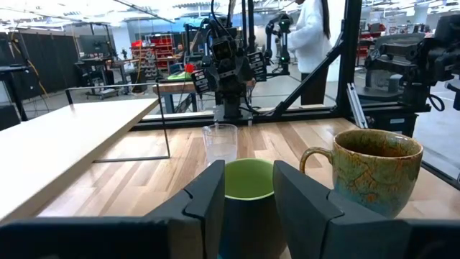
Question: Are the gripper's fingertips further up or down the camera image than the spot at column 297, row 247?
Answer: Up

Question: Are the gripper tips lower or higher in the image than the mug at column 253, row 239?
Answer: Higher

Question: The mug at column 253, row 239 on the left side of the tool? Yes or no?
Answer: No

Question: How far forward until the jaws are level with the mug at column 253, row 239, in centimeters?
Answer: Roughly 9cm

